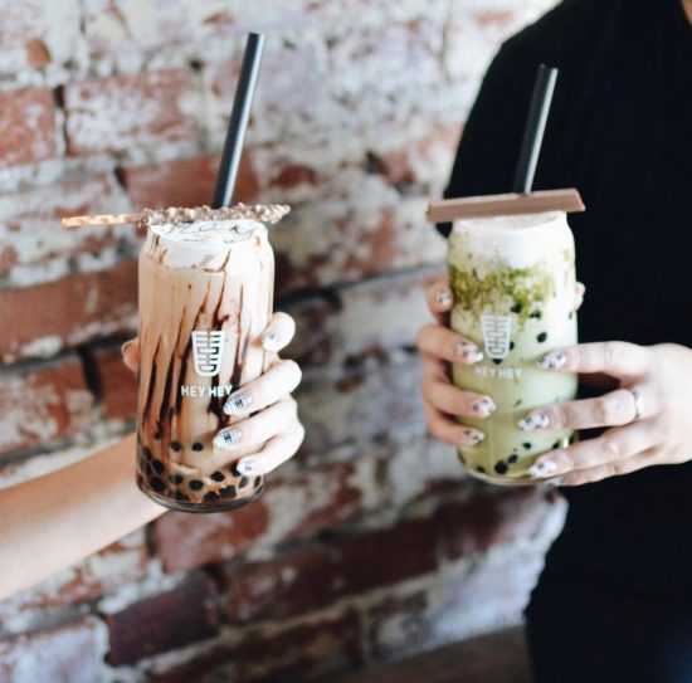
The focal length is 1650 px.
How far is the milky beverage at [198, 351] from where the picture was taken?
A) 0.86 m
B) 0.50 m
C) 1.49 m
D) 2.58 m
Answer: A) 0.86 m
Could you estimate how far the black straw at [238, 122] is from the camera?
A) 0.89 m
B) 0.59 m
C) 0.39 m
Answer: A) 0.89 m
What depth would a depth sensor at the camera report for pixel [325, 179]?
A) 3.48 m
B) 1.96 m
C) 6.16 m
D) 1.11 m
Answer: D) 1.11 m
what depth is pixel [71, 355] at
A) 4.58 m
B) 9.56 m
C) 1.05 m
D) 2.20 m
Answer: C) 1.05 m
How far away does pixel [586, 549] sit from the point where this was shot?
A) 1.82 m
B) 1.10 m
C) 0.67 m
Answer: B) 1.10 m
